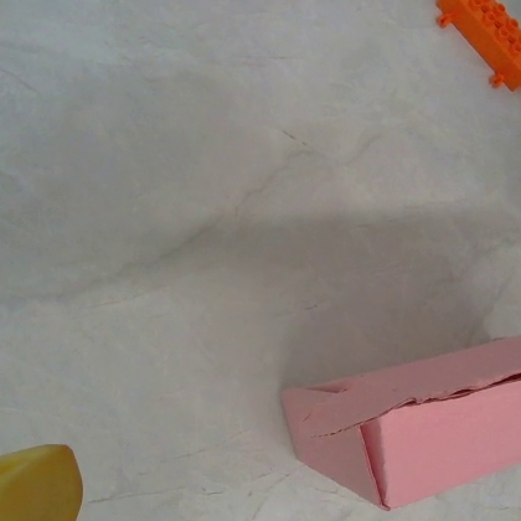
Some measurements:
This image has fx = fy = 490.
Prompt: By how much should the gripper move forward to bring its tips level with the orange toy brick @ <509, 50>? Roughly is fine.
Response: 14 inches.

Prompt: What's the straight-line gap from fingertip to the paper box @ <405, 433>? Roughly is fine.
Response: 4 inches.

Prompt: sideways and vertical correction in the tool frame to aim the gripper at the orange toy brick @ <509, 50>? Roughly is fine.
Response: Right: 6 inches, up: 3 inches.

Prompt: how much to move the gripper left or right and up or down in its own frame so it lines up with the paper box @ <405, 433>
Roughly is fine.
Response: Right: 1 inch, down: 2 inches.

